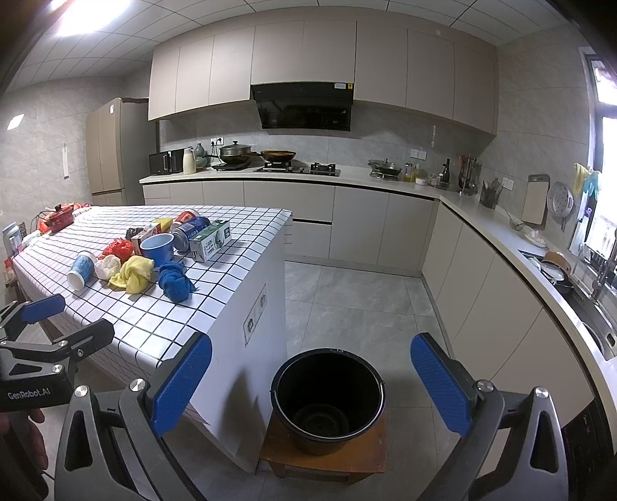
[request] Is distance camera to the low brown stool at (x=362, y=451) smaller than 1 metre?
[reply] Yes
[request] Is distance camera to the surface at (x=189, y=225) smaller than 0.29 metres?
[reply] No
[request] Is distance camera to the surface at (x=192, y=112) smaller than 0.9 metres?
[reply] No
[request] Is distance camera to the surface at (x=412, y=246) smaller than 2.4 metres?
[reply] Yes
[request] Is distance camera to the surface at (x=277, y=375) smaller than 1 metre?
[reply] Yes
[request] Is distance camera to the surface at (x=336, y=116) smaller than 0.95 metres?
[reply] No
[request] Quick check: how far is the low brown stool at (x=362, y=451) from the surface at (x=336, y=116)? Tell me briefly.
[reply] About 2.31 metres, straight-line.
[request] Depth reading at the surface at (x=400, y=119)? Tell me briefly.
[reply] It's roughly 1.81 metres from the lens.
